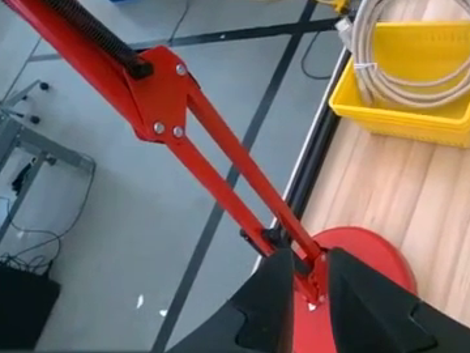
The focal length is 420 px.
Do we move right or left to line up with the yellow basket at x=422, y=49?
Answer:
Right.
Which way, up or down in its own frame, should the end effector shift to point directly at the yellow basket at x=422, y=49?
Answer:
Up.
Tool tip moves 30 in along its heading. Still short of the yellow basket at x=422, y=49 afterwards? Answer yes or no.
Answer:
No.
